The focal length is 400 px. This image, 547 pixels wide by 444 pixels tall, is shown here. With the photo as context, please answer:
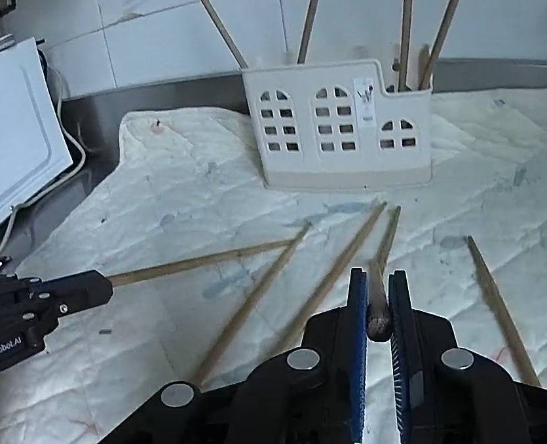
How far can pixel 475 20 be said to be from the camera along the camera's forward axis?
1.234ft

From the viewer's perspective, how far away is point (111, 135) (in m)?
0.692

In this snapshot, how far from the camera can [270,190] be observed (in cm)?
46.7

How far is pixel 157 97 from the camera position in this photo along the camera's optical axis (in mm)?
591

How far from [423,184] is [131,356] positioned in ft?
1.091

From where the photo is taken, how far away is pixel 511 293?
0.854 feet

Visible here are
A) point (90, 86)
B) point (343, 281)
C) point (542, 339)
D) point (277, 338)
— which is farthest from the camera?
point (90, 86)

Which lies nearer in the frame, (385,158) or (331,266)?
(331,266)

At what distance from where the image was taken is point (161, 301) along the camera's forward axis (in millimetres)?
347

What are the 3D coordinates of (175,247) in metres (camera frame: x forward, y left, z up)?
(0.411, 0.103, -0.028)

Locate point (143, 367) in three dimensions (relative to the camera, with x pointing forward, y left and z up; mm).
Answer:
(289, 105, -112)

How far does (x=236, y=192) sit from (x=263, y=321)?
0.210 metres

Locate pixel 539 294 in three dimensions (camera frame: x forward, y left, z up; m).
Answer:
(0.249, -0.192, -0.059)

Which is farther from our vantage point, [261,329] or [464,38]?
[464,38]

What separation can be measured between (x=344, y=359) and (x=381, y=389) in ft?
0.588

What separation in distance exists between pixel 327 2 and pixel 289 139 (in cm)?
18.2

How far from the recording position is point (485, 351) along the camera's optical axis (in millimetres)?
228

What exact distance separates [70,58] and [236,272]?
0.574m

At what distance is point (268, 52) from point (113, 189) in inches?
11.65

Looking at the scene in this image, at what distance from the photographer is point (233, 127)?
542mm

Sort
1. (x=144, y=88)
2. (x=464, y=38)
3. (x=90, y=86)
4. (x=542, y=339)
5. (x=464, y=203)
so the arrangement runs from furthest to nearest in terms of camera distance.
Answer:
(x=90, y=86)
(x=144, y=88)
(x=464, y=38)
(x=464, y=203)
(x=542, y=339)

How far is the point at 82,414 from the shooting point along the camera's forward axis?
25.8 centimetres

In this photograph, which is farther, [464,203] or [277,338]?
[464,203]
